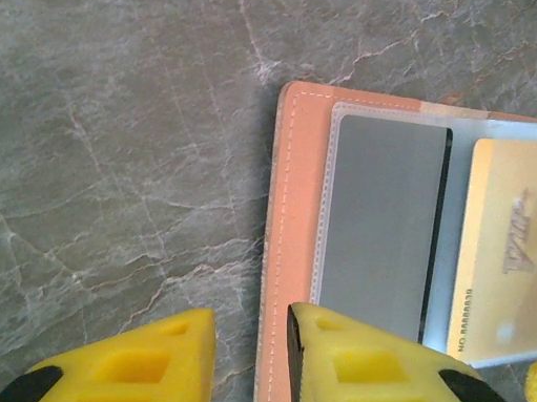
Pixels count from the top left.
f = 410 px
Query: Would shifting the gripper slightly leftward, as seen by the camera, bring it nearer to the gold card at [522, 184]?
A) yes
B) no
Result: B
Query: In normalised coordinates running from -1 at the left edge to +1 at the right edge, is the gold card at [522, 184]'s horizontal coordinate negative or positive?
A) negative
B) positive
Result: B
